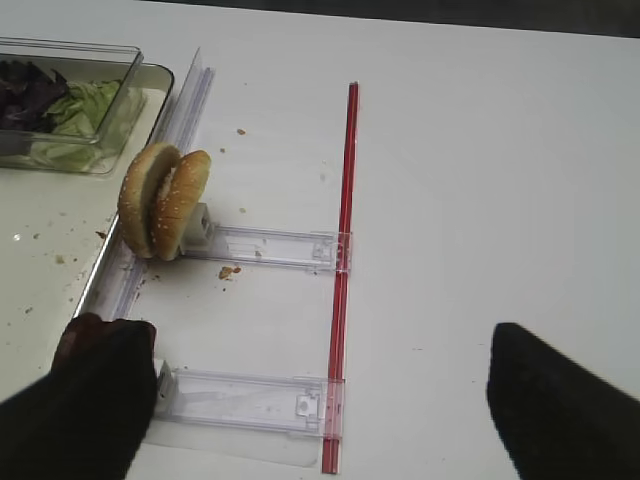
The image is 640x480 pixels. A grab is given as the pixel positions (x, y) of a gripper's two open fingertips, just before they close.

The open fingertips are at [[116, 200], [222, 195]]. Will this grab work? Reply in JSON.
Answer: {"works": true}

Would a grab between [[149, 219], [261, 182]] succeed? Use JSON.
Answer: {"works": false, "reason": "finger_hits_object"}

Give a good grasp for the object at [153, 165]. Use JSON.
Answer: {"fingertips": [[105, 212], [227, 182]]}

